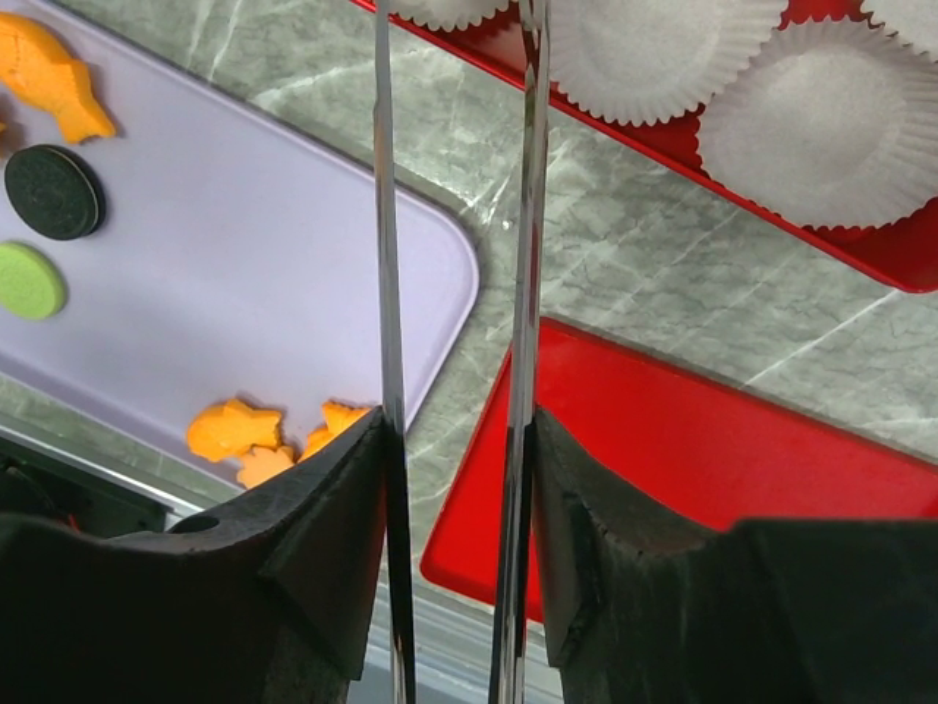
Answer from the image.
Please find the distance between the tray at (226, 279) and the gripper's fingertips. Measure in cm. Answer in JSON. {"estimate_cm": 20.5}
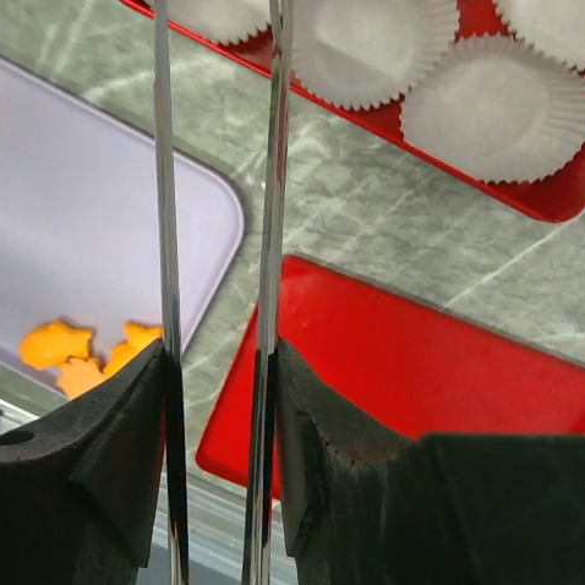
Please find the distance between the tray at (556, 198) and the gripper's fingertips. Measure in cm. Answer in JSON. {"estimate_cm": 19.5}
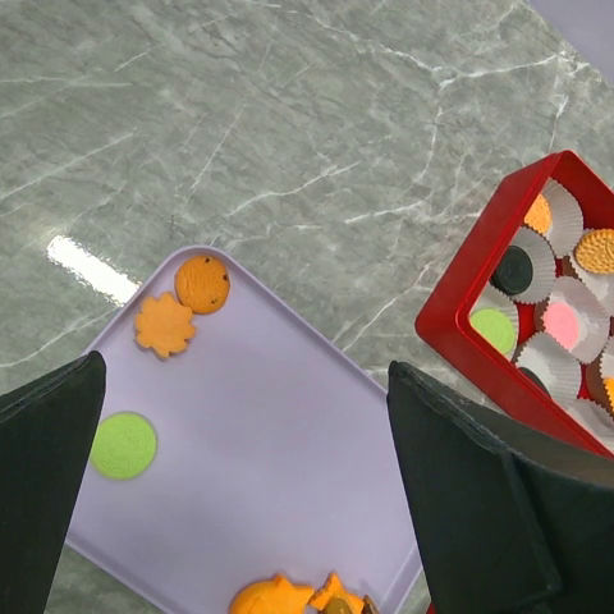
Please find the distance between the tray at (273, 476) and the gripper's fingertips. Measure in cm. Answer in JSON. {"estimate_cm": 25.0}
